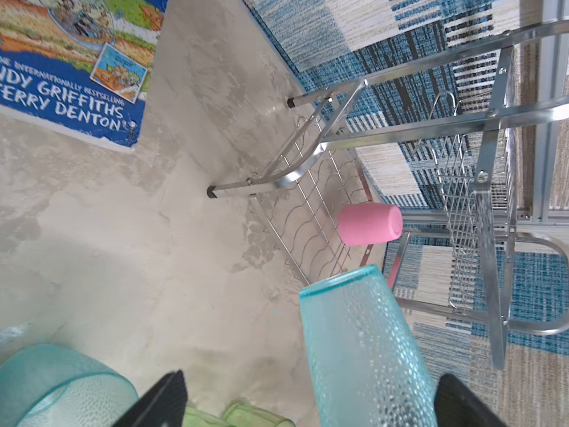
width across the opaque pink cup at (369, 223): 2.8in
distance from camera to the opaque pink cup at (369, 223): 21.4in
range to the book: 9.8in
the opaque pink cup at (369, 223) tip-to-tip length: 4.7in
